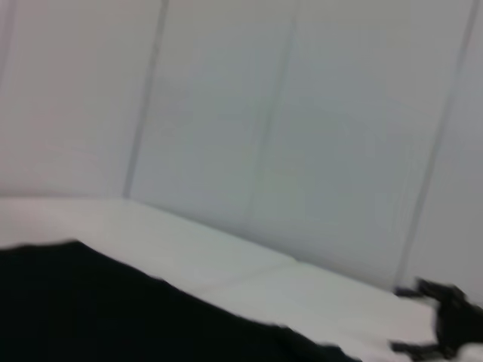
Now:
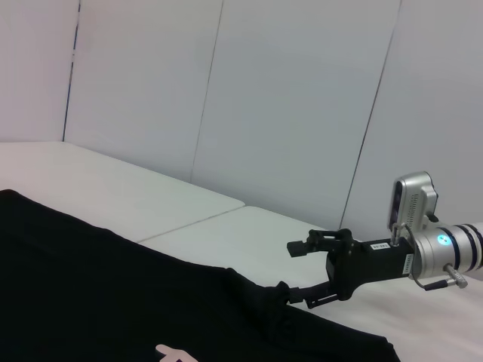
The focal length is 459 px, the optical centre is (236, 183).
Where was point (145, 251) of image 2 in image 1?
[198, 302]
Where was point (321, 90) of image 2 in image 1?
[371, 149]
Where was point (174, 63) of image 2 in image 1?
[229, 125]
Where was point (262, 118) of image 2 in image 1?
[312, 176]
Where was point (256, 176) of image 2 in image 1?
[307, 232]
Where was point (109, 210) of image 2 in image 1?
[166, 263]
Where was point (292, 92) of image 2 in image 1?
[342, 150]
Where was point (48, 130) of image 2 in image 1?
[112, 187]
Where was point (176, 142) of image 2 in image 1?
[229, 198]
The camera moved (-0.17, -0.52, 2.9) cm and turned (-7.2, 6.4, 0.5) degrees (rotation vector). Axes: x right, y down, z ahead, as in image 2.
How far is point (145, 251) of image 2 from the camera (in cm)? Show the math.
Match in image 1: (198, 302)
Lens distortion: small
Without the rotation = (198, 302) rotated by (7.2, -6.4, -0.5) degrees = (148, 244)
Disparity in y = 244 − 251 = -7 px, too small to triangulate
Depth ≈ 62.1 cm
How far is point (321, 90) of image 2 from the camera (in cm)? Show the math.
Match in image 1: (371, 149)
Lens distortion: small
Without the rotation = (371, 149) rotated by (7.2, -6.4, -0.5) degrees = (318, 91)
Disparity in x = 318 − 321 = -3 px, too small to triangulate
Depth ≈ 90.5 cm
